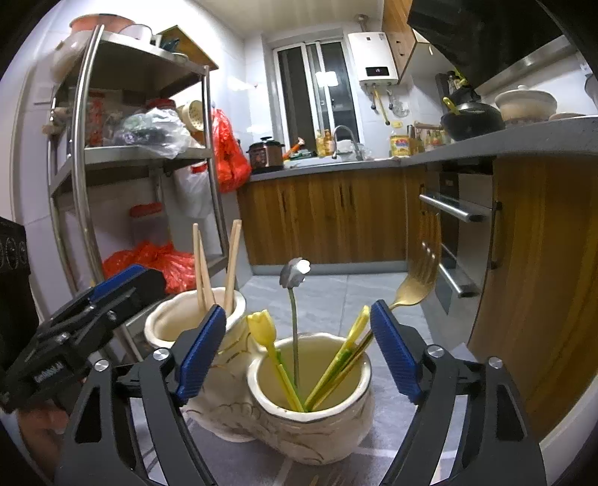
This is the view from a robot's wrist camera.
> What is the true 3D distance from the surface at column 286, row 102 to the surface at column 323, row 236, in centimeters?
145.6 centimeters
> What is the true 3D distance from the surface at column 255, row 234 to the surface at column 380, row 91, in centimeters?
165.7 centimeters
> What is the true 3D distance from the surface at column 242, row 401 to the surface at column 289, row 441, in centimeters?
4.2 centimeters
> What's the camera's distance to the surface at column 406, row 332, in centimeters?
8.4 centimeters, roughly.
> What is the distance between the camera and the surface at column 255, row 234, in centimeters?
That's 171.3 centimeters.
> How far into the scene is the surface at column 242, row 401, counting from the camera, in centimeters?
12.6 centimeters from the camera.
